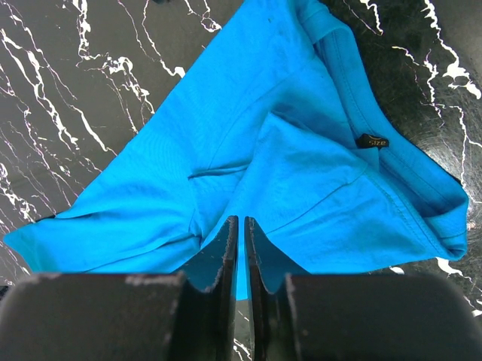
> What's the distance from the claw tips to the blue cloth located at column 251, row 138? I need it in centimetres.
roughly 11.0 centimetres
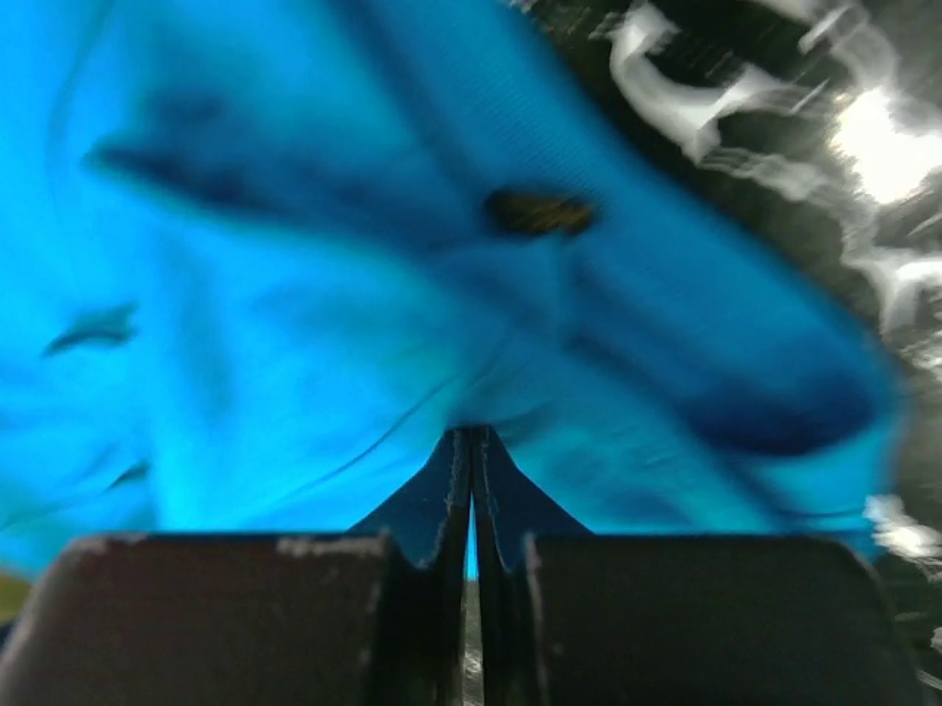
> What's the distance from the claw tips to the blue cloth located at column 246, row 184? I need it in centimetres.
roughly 7.9 centimetres
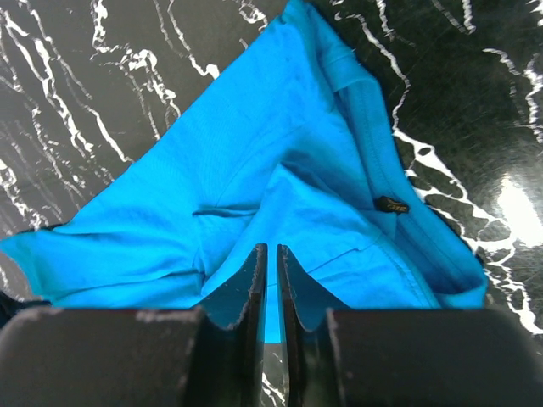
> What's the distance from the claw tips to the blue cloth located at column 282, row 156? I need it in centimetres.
roughly 9.7 centimetres
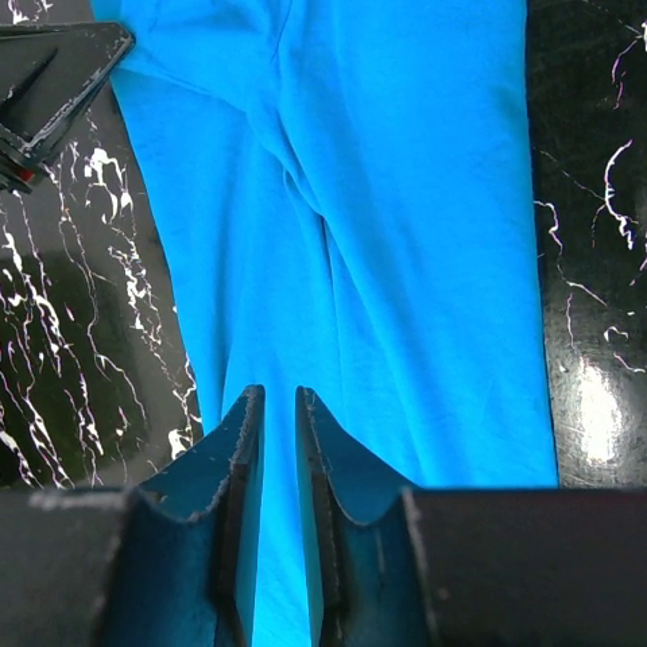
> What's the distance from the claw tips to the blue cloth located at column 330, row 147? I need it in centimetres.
roughly 13.8 centimetres
